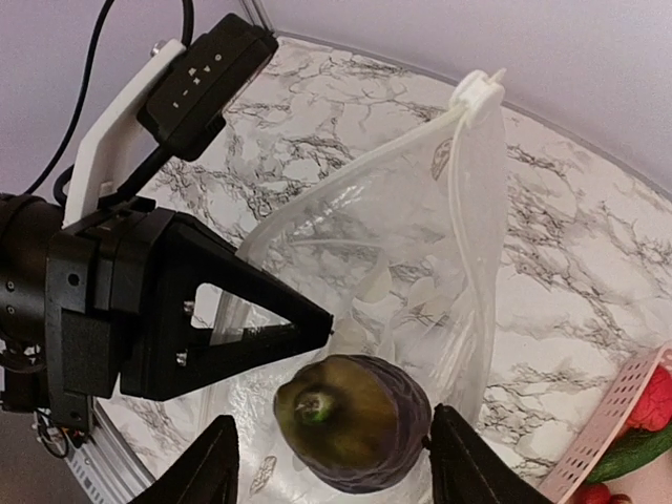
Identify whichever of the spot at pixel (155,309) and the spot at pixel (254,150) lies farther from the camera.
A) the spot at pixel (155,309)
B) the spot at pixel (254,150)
B
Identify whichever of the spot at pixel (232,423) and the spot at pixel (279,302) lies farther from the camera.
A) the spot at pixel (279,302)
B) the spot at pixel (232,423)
A
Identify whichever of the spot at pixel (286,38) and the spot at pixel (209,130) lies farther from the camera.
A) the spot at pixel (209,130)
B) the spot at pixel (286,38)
B
